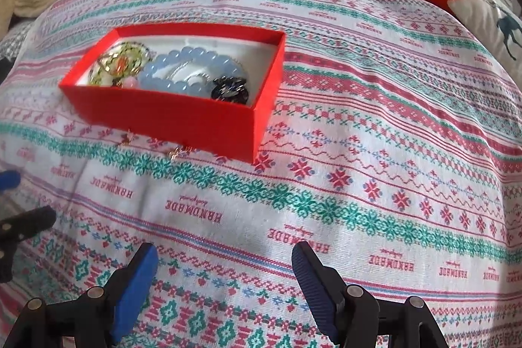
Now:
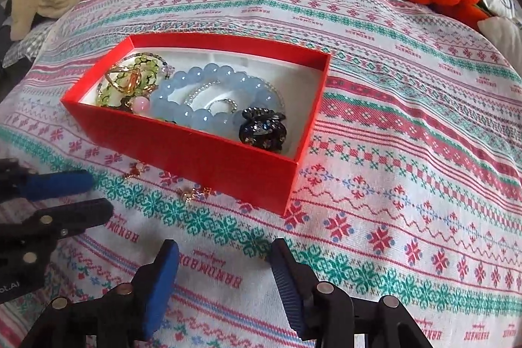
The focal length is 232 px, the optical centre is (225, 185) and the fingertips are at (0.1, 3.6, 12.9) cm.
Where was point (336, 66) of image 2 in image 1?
[298, 43]
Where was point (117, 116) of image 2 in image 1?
[111, 92]
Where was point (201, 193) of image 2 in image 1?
[183, 151]
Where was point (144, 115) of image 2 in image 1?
[135, 88]
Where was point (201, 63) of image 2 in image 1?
[178, 47]
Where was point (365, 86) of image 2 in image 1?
[323, 59]
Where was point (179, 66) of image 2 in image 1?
[159, 50]
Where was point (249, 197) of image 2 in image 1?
[223, 149]
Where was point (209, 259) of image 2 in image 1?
[193, 201]
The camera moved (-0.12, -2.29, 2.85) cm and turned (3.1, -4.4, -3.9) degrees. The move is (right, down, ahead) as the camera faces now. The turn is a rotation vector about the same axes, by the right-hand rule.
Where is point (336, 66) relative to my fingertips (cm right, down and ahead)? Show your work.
Match in image 1: (298, 43)
Lens distortion: too large to triangulate
Depth ≈ 17.6 cm
Right of the camera ≈ 10.4 cm
Down from the camera ≈ -11.1 cm
From the fingertips = (right, down, depth) − fingertips = (10.4, -11.1, 17.6) − (0.1, 3.6, 12.9) = (10.3, -14.7, 4.7) cm
Would the fingertips close on that exact spot? no
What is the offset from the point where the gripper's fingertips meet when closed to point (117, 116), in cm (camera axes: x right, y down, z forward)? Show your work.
Match in image 1: (111, 92)
Lens distortion: too large to triangulate
Depth ≈ 11.7 cm
Right of the camera ≈ -6.1 cm
Down from the camera ≈ -4.0 cm
From the fingertips = (right, down, depth) − fingertips = (-6.1, -4.0, 11.7) − (0.1, 3.6, 12.9) = (-6.2, -7.6, -1.2) cm
Would the fingertips close on that exact spot? no
